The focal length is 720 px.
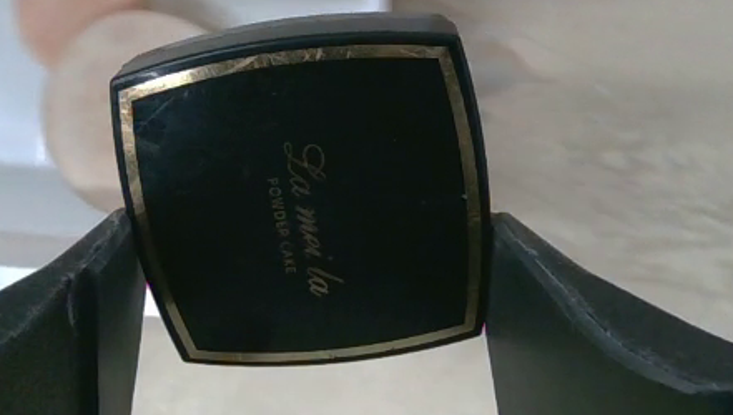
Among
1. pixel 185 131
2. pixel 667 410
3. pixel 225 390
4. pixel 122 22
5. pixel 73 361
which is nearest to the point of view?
pixel 667 410

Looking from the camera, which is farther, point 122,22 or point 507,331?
point 122,22

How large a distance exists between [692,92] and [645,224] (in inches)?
2.22

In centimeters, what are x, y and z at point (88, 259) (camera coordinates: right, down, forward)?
(-4.3, 0.8, 11.0)

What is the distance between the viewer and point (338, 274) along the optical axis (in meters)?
0.131

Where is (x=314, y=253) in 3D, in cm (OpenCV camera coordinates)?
(-0.9, 0.8, 12.9)

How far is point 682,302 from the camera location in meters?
0.299

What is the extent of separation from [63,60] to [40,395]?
24.7 centimetres

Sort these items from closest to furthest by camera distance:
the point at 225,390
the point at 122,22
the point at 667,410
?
the point at 667,410 < the point at 122,22 < the point at 225,390

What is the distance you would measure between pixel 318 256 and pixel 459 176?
0.094 ft

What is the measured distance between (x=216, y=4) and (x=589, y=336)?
261 millimetres

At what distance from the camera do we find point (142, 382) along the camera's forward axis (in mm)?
328

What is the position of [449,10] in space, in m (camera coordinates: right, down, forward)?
(0.035, -0.083, 0.301)

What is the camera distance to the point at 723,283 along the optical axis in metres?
0.297

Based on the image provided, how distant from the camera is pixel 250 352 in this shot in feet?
0.451

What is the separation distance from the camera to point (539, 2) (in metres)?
0.297

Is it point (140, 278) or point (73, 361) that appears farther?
point (140, 278)

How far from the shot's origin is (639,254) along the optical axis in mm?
300

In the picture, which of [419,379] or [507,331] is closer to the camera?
[507,331]

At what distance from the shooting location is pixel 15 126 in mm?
326

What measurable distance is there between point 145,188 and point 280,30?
3.6 cm

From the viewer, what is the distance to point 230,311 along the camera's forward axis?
0.438 feet
